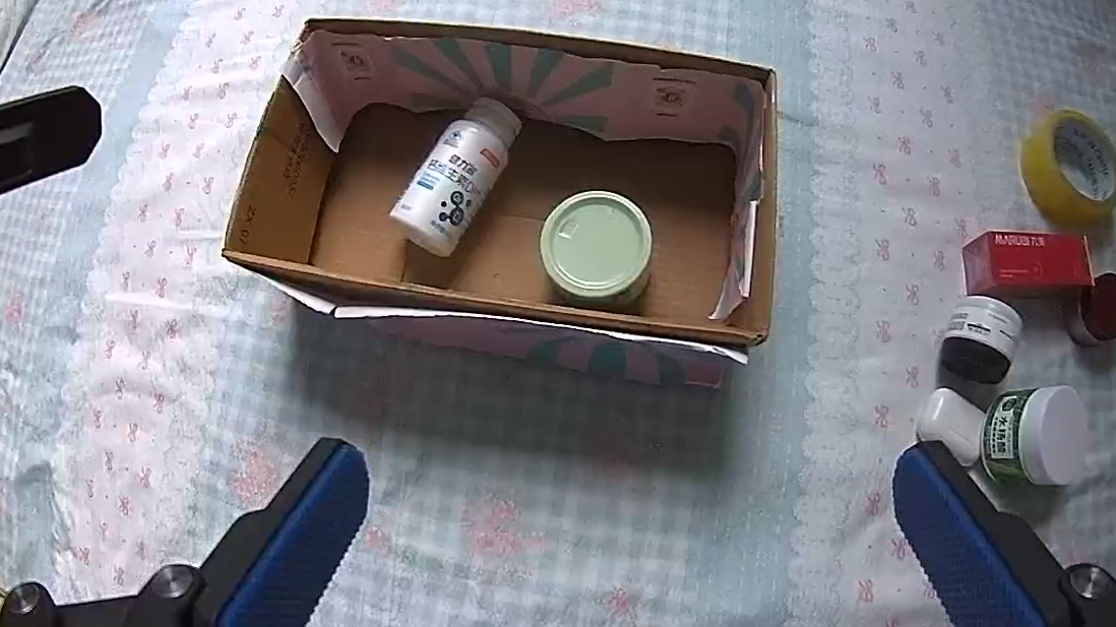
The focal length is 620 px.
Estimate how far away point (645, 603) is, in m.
0.345
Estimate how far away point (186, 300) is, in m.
0.393
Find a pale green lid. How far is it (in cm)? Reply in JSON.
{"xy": [594, 237], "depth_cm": 37.9}
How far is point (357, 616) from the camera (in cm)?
33.0
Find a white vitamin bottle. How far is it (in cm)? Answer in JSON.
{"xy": [447, 191], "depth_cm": 37.9}
